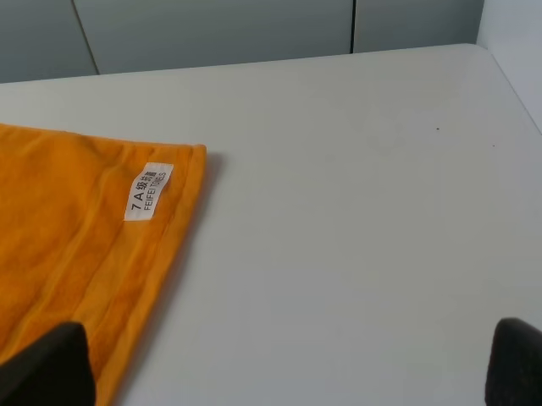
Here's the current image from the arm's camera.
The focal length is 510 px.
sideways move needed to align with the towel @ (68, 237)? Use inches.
left 7 inches
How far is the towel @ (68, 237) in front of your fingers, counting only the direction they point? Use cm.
33 centimeters
